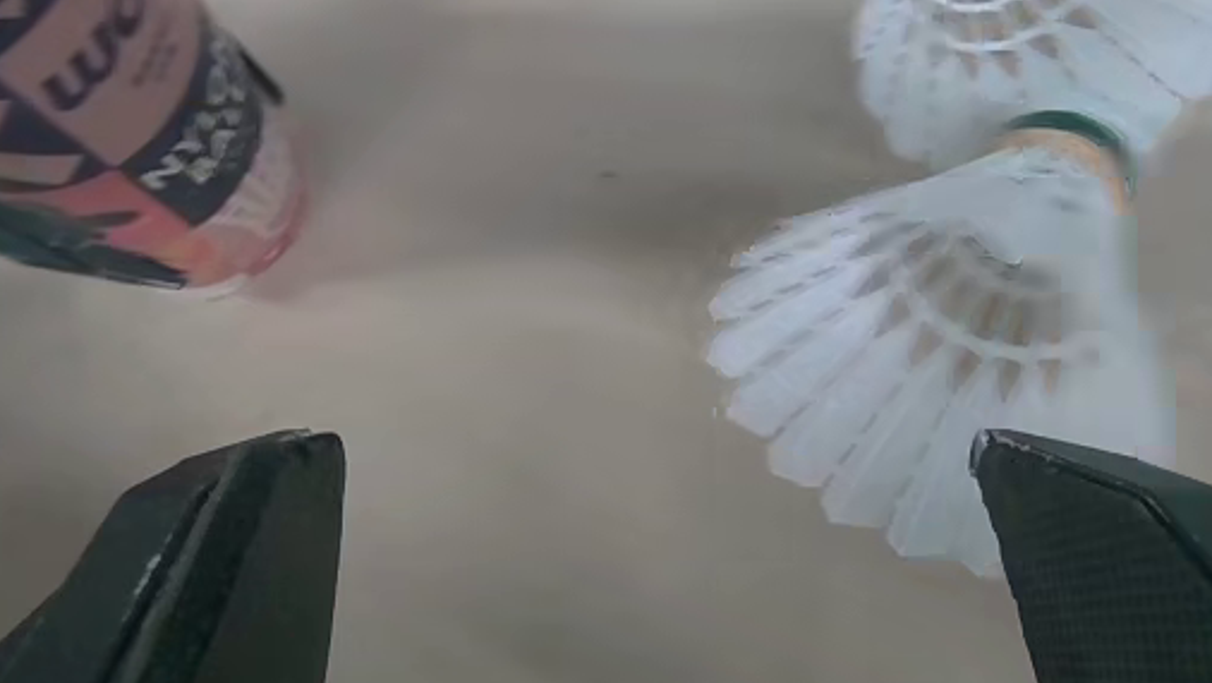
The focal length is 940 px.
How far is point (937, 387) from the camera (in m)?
0.148
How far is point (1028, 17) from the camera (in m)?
0.174
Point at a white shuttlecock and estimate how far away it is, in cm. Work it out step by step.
Location: (923, 315)
Opposite edges: (769, 450), (1131, 292)
Apparent size = √((1131 - 769)² + (450 - 292)²) = 395 px
Physical size ≈ 6.2 cm
Distance from the camera = focal length × physical size / apparent size = 940 × 6.2 / 395 = 14.8 cm
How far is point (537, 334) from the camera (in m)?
0.202
